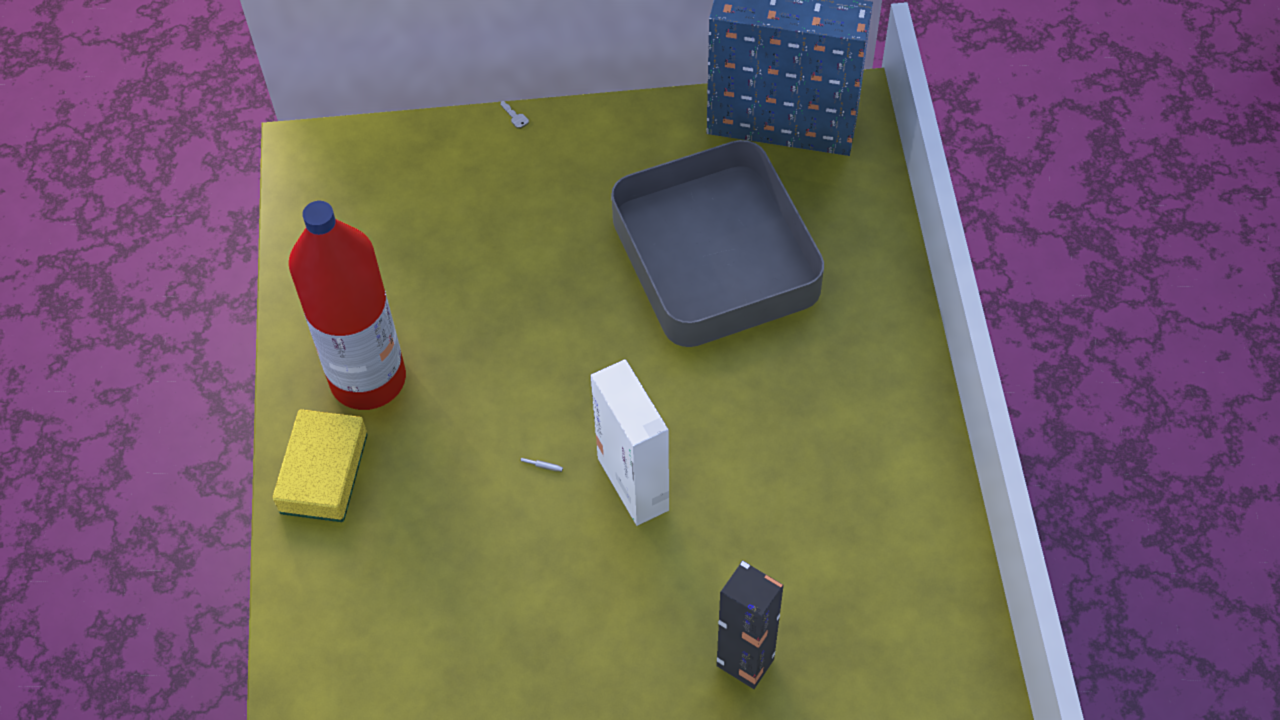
Depth-wise, of the bottle located at (347, 310) and the key located at (516, 118), the nearer is the bottle.
The bin located at (716, 243) is at a depth of 2.01 m.
Looking at the surface at (241, 391) and the box located at (787, 71), the camera sits closer to the box located at (787, 71).
A string stretched from the box located at (787, 71) to the surface at (693, 78) would measure 0.37 m.
The z-distance from the camera to the surface at (1134, 46) is 3.19 m.
